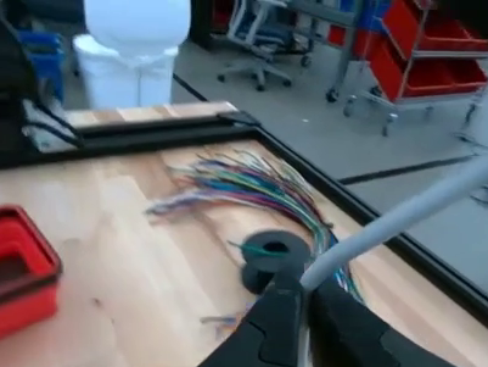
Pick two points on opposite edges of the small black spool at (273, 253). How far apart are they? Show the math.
Real span ~ 6.9 cm
Edges: (241, 273), (299, 238)
Span in the image = sqrt((299 - 241)**2 + (273 - 238)**2) = 68 px
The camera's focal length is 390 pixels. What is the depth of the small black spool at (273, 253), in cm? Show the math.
Distance = focal length * real span / span in the image = 390 * 6.9 / 68 = 39.6 cm
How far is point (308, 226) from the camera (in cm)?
46.7
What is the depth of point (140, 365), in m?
0.299
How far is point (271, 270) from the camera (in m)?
0.357
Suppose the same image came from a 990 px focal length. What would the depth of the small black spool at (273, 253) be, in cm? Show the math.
Distance = focal length * real span / span in the image = 990 * 6.9 / 68 = 100.5 cm
